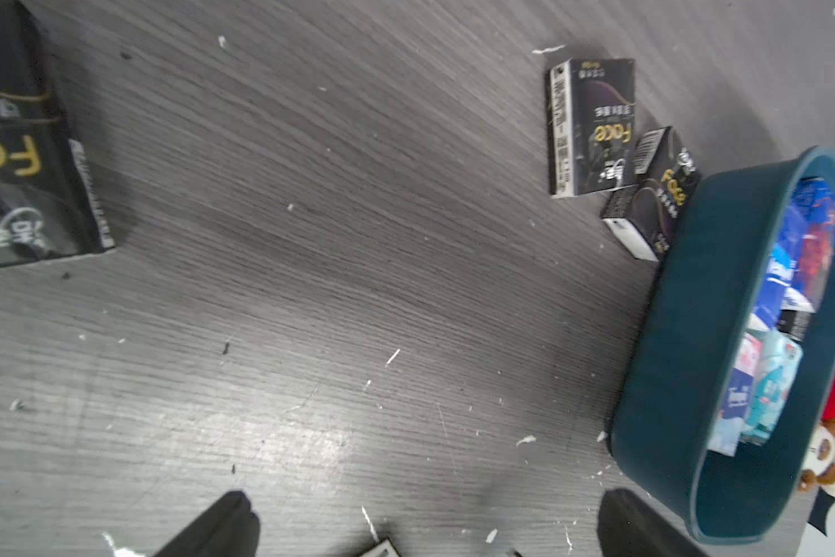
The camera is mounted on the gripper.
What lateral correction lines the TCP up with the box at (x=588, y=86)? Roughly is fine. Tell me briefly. About 0.09 m right, I think.
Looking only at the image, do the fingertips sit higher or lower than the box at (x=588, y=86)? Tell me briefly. In the image, the fingertips appear lower than the box at (x=588, y=86).
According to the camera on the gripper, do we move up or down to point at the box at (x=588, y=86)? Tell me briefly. Head up to aim at the box at (x=588, y=86).
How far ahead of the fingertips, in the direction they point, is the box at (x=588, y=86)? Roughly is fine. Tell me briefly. That'd be 0.15 m.
